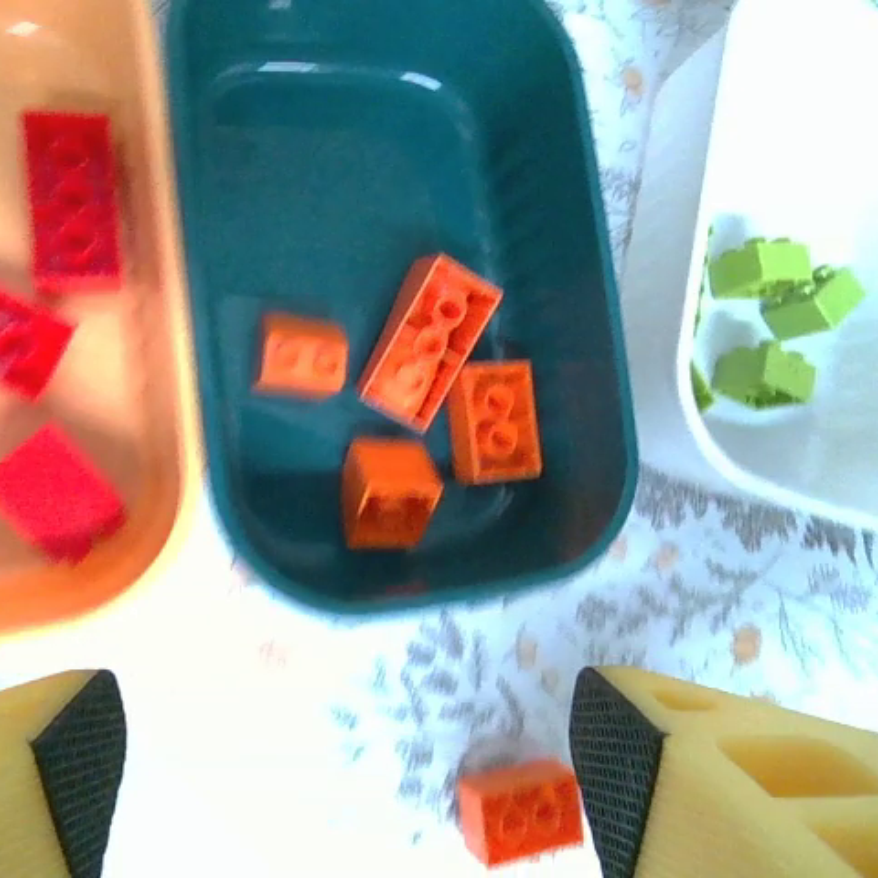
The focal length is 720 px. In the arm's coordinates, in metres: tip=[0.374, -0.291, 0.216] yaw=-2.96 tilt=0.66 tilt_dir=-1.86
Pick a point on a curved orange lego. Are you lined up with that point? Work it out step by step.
Curved orange lego: at (304, 352)
Spot straight below the gripper: (178, 589)
Error right in the image ≈ 0.043 m
Error up in the image ≈ 0.090 m
Image right, in the arm's axes = (cos(yaw), sin(yaw)) = (cos(-2.96), sin(-2.96)) = (-0.984, -0.181)
Image up, in the arm's axes = (-sin(yaw), cos(yaw)) = (0.181, -0.984)
Move = error right × image right + error up × image up = 0.043 × (-0.984, -0.181) + 0.090 × (0.181, -0.984) = (-0.026, -0.096) m
New position = tip + move = (0.374, -0.291) + (-0.026, -0.096) = (0.348, -0.387) m
Length of the move = √((-0.026)² + (-0.096)²) = 0.099 m
Lined up (within 0.02 m)? 0.099 ≥ 0.02, so no
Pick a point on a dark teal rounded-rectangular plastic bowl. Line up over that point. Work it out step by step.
Dark teal rounded-rectangular plastic bowl: at (357, 138)
Spot straight below the gripper: (178, 589)
Error right in the image ≈ 0.077 m
Error up in the image ≈ 0.197 m
Image right, in the arm's axes = (cos(yaw), sin(yaw)) = (cos(-2.96), sin(-2.96)) = (-0.984, -0.181)
Image up, in the arm's axes = (-sin(yaw), cos(yaw)) = (0.181, -0.984)
Move = error right × image right + error up × image up = 0.077 × (-0.984, -0.181) + 0.197 × (0.181, -0.984) = (-0.040, -0.208) m
New position = tip + move = (0.374, -0.291) + (-0.040, -0.208) = (0.334, -0.499) m
Length of the move = √((-0.040)² + (-0.208)²) = 0.212 m
Lined up to begin with (within 0.02 m)? 0.212 ≥ 0.02, so no
